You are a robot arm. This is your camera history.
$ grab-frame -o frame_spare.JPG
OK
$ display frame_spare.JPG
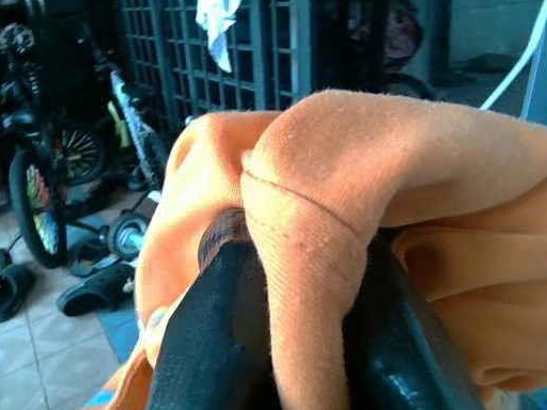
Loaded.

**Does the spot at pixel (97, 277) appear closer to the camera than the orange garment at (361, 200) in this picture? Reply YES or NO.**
NO

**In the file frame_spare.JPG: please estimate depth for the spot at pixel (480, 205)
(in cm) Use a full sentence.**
The estimated depth of the spot at pixel (480, 205) from the camera is 8.0 cm.

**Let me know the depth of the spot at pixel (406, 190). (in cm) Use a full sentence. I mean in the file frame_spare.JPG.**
In camera coordinates, the spot at pixel (406, 190) has a depth of 6.9 cm.

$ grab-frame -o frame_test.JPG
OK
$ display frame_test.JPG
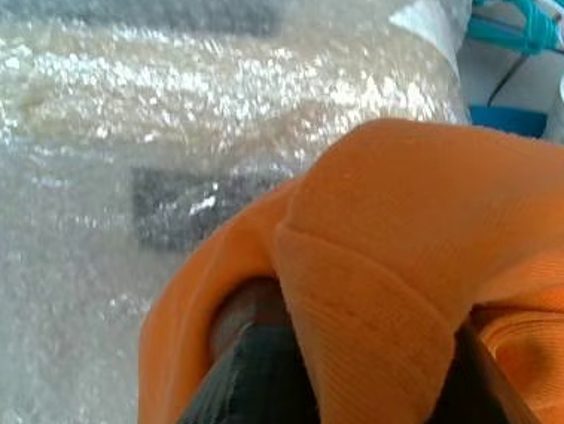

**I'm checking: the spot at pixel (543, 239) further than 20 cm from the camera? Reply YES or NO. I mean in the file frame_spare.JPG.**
NO

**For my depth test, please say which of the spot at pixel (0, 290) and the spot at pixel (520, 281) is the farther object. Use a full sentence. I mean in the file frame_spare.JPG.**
Between the spot at pixel (0, 290) and the spot at pixel (520, 281), the one lying at greater depth is the spot at pixel (0, 290).

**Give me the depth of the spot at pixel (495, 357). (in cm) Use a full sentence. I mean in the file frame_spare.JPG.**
By my estimate, the spot at pixel (495, 357) is 9.8 cm from the camera.

